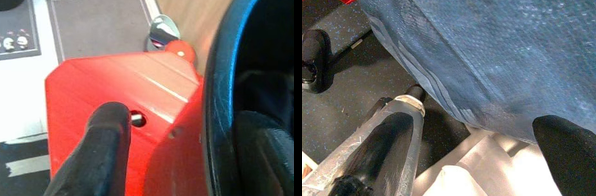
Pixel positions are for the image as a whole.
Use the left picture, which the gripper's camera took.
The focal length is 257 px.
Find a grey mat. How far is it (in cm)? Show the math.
Position in the image: (100, 23)
Opposite edges: (52, 29), (149, 15)
Span in pixels = √((149 − 52)² + (29 − 15)²) = 98 px
Real span ≈ 41.7 cm
Distance = focal length × real span ÷ span in pixels = 257 × 41.7 ÷ 98 = 109.4 cm
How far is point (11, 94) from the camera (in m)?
0.90
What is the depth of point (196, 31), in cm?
91.7
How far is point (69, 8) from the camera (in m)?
1.10
